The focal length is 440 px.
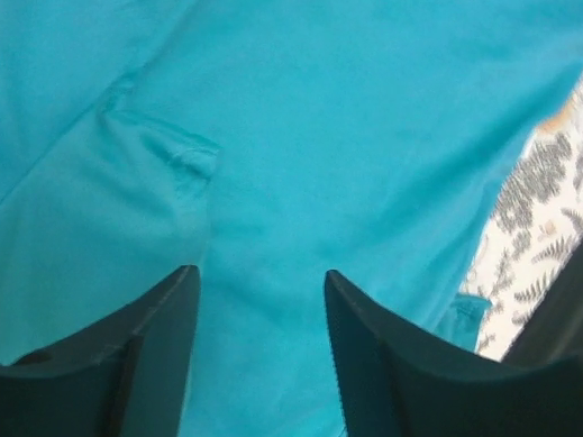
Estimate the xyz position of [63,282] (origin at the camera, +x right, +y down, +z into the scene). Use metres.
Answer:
(-0.093, 0.026, 0.173)

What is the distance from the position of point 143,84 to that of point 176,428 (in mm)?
135

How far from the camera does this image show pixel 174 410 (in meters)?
0.112

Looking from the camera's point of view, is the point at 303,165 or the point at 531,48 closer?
the point at 303,165

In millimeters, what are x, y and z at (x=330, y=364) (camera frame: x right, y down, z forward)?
(23, 87, 262)

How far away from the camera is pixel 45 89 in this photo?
0.533 feet

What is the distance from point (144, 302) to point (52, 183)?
0.088 metres

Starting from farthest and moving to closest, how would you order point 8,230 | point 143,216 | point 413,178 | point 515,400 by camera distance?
point 413,178 > point 143,216 > point 8,230 > point 515,400

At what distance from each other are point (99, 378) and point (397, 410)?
4.4cm

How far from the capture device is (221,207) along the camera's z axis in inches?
8.30

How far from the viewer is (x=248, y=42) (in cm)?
20.0

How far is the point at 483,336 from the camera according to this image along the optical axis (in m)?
0.325

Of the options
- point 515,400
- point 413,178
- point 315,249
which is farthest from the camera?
point 413,178

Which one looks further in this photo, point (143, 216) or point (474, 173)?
point (474, 173)

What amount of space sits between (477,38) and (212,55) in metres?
0.161

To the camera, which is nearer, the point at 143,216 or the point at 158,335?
the point at 158,335

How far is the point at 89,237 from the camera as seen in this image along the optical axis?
176 millimetres

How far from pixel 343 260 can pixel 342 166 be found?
5.2cm

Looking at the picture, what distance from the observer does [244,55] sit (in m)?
0.201

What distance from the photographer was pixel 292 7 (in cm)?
20.6

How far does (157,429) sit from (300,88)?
6.63 inches

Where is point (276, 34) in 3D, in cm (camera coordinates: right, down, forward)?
(-0.7, -8.6, 20.6)

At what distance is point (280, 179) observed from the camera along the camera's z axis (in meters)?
0.222
